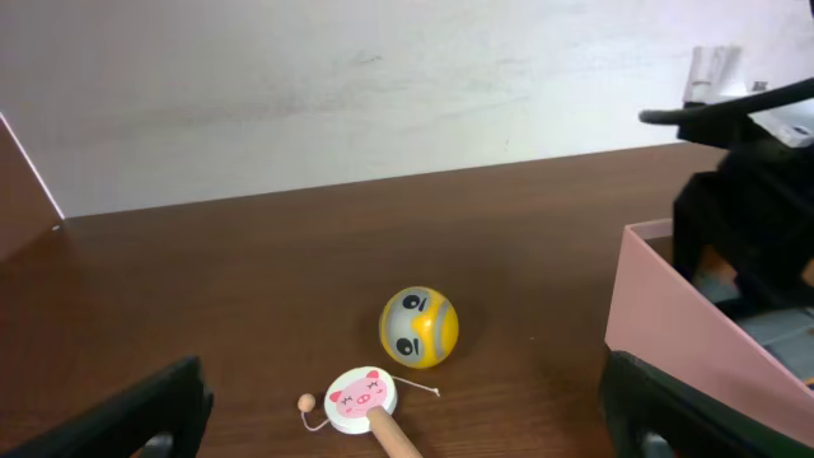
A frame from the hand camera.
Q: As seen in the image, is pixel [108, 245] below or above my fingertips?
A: Pixel [108, 245] appears above the fingertips in the image.
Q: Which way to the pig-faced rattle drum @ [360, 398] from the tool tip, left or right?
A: For the pig-faced rattle drum @ [360, 398], it's left.
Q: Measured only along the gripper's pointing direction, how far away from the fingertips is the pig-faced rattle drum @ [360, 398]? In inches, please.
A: About 5 in.
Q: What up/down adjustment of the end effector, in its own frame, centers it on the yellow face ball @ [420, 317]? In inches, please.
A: The TCP, moving up or down in the end effector's frame to center on the yellow face ball @ [420, 317], needs to go 4 in down.
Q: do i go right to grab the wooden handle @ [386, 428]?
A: No.
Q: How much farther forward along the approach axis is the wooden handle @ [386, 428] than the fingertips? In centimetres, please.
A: Roughly 11 cm.
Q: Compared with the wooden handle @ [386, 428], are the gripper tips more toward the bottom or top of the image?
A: The gripper tips are closer to the top edge than the wooden handle @ [386, 428].
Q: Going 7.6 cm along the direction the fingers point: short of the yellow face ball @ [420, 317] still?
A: Yes.
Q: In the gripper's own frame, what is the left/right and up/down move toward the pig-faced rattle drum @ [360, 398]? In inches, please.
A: You'd move 1 in to the left and 6 in down.
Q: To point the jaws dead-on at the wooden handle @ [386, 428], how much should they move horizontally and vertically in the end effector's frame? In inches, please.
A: In gripper coordinates, pointing the fingers straight at the wooden handle @ [386, 428] calls for a shift of 1 in to the left and 6 in down.
